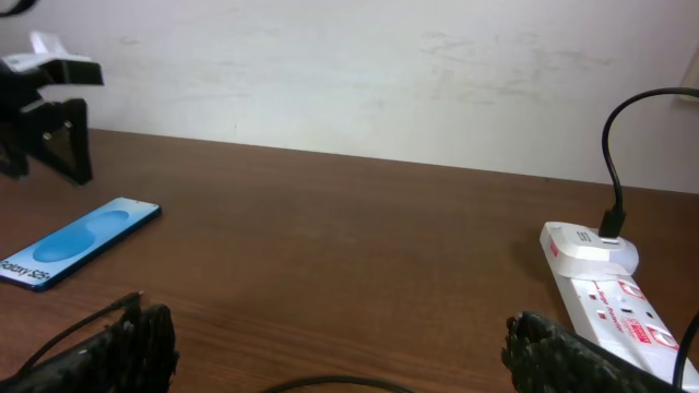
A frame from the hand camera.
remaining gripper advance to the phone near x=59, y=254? Approximately 24 centimetres.
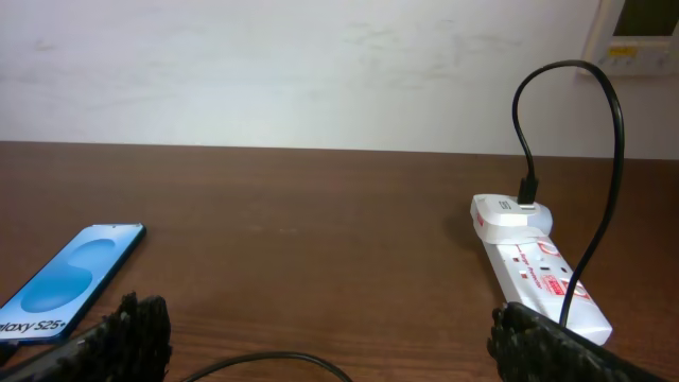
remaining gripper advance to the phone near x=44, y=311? Approximately 15 centimetres.
